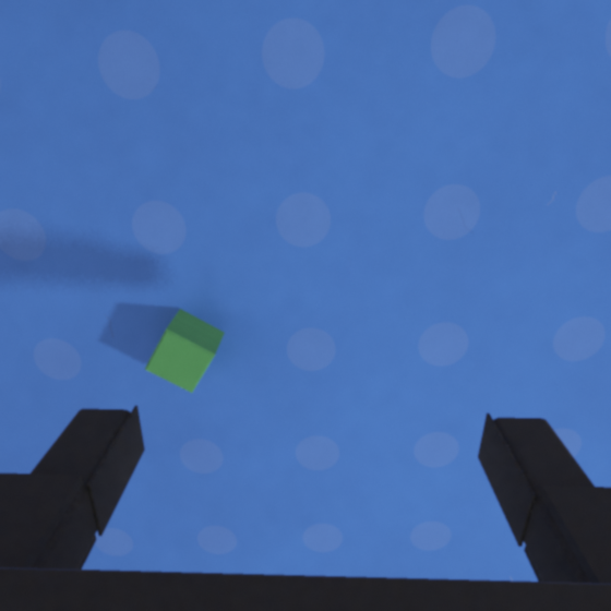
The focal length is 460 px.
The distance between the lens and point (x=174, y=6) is 0.156 m.
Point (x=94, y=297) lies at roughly 0.200 m from the camera.
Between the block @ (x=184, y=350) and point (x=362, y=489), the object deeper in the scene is point (x=362, y=489).
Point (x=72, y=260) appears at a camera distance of 0.193 m.
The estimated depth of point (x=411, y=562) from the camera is 0.258 m.
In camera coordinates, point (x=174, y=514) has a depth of 0.249 m.
